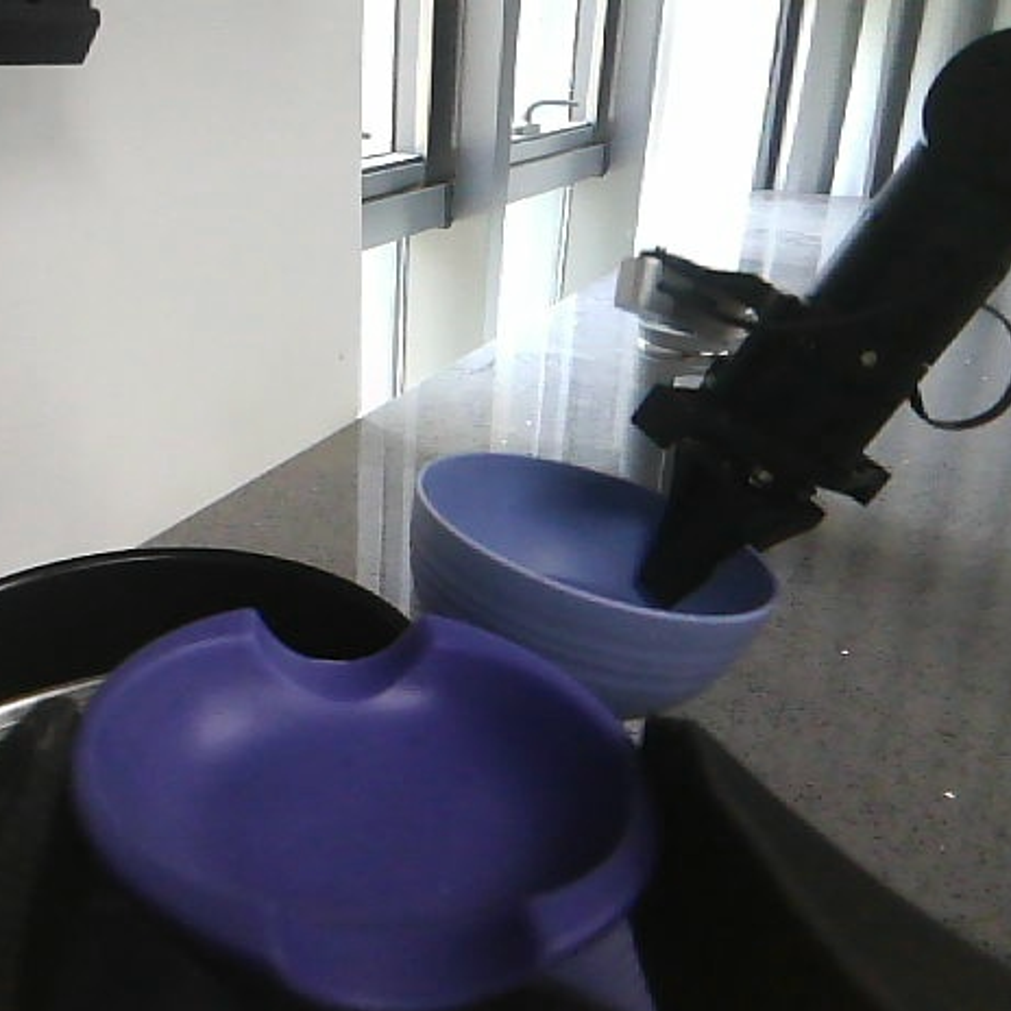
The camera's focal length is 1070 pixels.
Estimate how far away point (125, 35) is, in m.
0.589
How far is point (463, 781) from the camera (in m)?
0.107
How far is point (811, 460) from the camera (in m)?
0.431
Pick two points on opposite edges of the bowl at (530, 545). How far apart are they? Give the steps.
Actual size ≈ 13.5 cm
Opposite edges: (419, 485), (734, 657)
Size in pixels = √((734 - 419)² + (657 - 485)²) = 359 px
